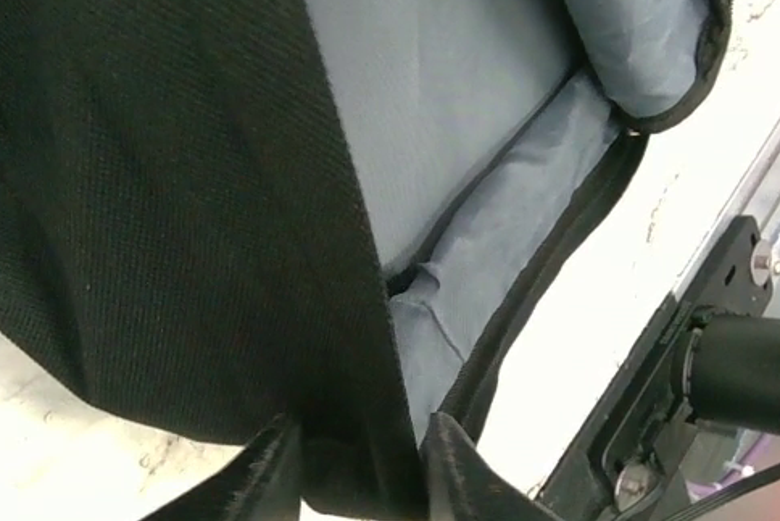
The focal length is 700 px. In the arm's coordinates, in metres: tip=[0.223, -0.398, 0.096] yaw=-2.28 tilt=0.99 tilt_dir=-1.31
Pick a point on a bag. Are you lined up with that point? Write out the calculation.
Bag: pixel (79, 189)
Where the gripper would land if it went straight down: (197, 382)
Offset right in the picture ≈ -0.049 m
Offset up in the picture ≈ 0.048 m
Picture right, in the arm's axes = (cos(yaw), sin(yaw)) = (cos(-2.28), sin(-2.28)) = (-0.651, -0.759)
Picture up, in the arm's axes = (-sin(yaw), cos(yaw)) = (0.759, -0.651)
Move = offset right × picture right + offset up × picture up = -0.049 × (-0.651, -0.759) + 0.048 × (0.759, -0.651) = (0.068, 0.006) m
New position = tip + move = (0.223, -0.398) + (0.068, 0.006) = (0.291, -0.392) m
Length of the move = √(0.068² + 0.006²) = 0.068 m
Lined up (within 0.02 m)? 0.068 ≥ 0.02, so no
